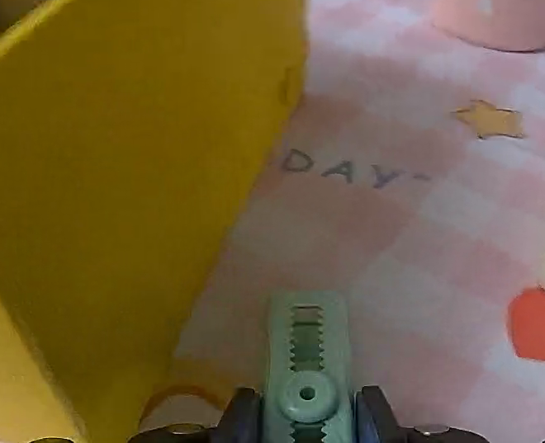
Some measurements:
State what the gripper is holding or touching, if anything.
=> The gripper is holding a pale green plastic piece with a toothed slot and a round knob.
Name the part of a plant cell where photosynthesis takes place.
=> The chloroplast
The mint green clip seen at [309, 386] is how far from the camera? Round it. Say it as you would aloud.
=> five inches
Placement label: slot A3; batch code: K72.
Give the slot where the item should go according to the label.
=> Slot A3
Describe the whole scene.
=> A gripper with dark fingertips holds a pale green plastic piece above a pink and white checked surface. The surface has printed letters, a star and a red shape on it. A large yellow object fills the left side, and part of a pink object shows at the top right.
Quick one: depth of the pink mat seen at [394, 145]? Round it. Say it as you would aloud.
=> eleven inches
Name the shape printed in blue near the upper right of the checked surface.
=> The shape near the upper right is not blue; it is a yellowish-orange star.
